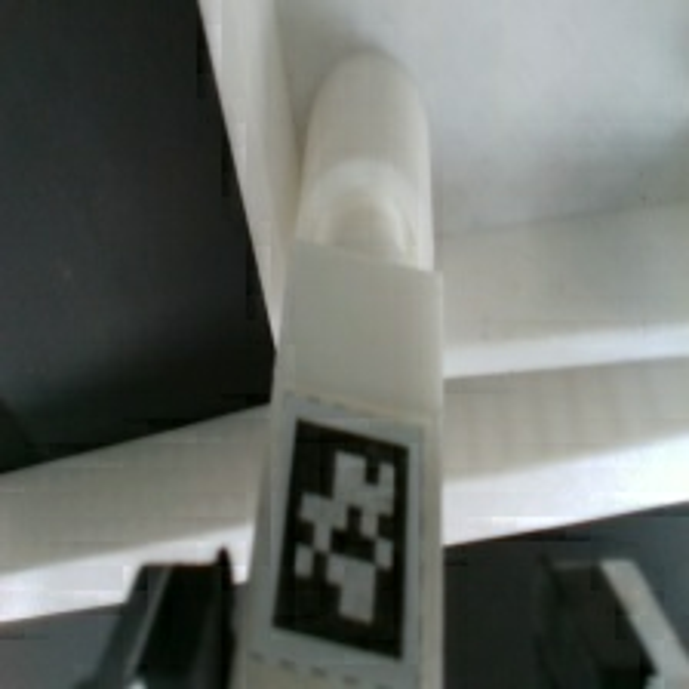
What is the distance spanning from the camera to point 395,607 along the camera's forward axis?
0.077m

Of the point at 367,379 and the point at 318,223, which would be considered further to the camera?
the point at 318,223

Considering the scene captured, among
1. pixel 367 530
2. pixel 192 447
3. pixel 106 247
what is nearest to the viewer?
pixel 367 530

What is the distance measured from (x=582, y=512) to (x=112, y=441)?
179 millimetres

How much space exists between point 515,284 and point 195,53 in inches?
3.75

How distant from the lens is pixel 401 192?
0.354 feet

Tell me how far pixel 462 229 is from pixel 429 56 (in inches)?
1.31

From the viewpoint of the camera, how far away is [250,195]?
0.106m

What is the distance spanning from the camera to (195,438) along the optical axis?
0.185m

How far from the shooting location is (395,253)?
10.6 cm

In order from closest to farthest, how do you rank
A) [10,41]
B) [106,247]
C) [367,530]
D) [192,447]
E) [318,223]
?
[367,530], [318,223], [10,41], [106,247], [192,447]

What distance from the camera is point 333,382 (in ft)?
0.289

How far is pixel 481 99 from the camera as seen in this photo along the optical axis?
0.417 ft

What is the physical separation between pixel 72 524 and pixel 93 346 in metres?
0.042

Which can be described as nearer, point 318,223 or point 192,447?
point 318,223

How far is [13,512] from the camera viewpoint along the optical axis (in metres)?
0.200

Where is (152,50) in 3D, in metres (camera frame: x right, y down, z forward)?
(-0.052, -0.043, 0.129)

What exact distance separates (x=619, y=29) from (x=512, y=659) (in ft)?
0.684

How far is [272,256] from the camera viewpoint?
11.4 centimetres

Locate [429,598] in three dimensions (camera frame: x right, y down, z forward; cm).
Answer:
(1.3, 2.4, 7.9)

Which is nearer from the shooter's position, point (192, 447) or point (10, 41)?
point (10, 41)

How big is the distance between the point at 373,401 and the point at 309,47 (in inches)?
2.42

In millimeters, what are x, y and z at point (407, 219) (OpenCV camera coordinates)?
(13, -15, 108)
